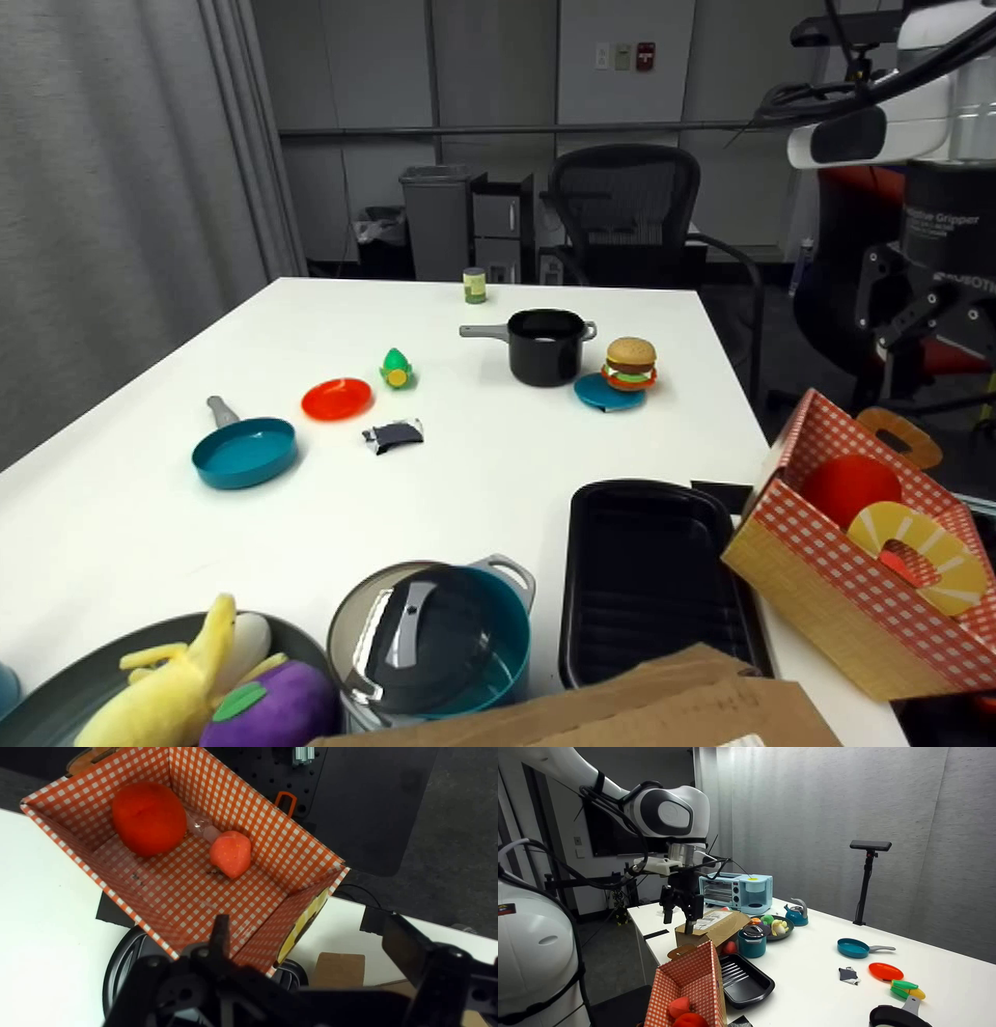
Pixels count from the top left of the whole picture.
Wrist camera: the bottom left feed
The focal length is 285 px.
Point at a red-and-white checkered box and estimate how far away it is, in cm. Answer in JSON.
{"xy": [194, 902], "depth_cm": 34.2}
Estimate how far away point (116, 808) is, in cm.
29.1
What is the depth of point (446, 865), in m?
1.189
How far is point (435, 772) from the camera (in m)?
1.160
